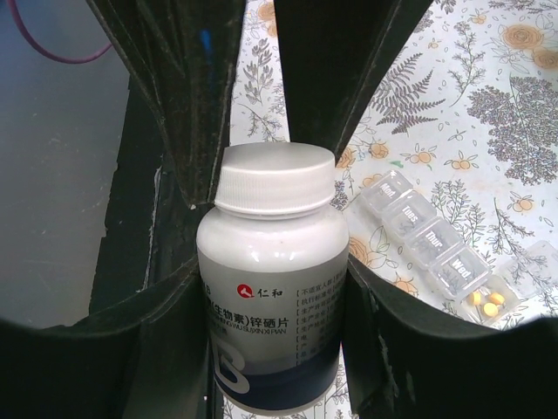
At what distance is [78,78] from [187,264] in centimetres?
46.2

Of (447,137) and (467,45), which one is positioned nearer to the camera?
(447,137)

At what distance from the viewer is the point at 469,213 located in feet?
0.99

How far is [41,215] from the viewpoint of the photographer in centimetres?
37.1

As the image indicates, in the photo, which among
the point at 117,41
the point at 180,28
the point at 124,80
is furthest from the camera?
the point at 124,80

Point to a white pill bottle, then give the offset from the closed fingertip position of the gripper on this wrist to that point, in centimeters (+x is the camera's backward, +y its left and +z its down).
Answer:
[270,297], offset (5.3, 0.1, 0.4)

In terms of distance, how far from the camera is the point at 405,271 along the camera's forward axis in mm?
287

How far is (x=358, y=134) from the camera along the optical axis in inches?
13.92

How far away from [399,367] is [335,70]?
84mm

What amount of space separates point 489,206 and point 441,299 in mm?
98

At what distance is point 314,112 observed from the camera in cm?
11.6

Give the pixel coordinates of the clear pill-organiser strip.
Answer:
[430,246]

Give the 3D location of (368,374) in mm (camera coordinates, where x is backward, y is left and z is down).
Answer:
(-95, -25, 45)

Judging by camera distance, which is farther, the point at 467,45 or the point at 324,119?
the point at 467,45

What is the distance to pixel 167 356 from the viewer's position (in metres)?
0.08

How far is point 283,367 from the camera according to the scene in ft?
0.35

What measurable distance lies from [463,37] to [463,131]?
0.442 ft

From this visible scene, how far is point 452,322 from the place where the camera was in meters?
0.07

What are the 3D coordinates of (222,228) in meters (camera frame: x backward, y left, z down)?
(-0.100, 0.016, 0.004)
